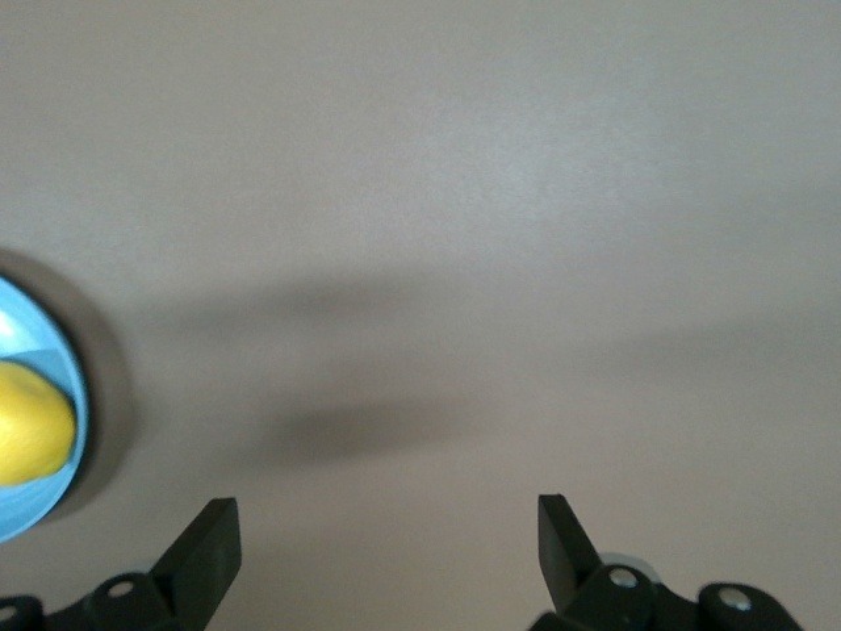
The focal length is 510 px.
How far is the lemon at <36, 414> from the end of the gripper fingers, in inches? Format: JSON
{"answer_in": 10.8}
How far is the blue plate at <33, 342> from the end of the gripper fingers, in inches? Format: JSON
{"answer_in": 11.7}
